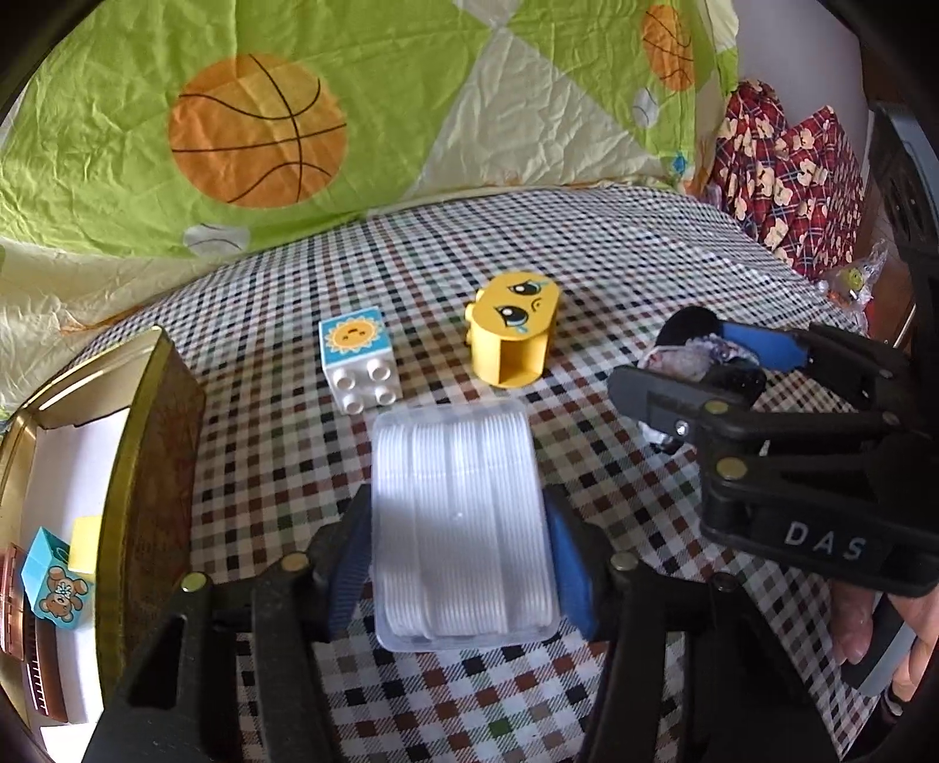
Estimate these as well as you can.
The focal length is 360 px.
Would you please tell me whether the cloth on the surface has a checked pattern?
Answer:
Yes, it does.
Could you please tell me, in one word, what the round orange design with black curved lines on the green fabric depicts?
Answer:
Basketball
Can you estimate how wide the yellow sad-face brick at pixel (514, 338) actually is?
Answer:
40 mm
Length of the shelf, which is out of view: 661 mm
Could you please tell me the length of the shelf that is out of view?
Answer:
It is 661 mm.
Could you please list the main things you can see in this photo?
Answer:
I can see a clear plastic case, toy bricks, an open tin, black grippers, a checked cloth and a green patterned fabric.
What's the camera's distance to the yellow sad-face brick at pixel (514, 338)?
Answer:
151 mm
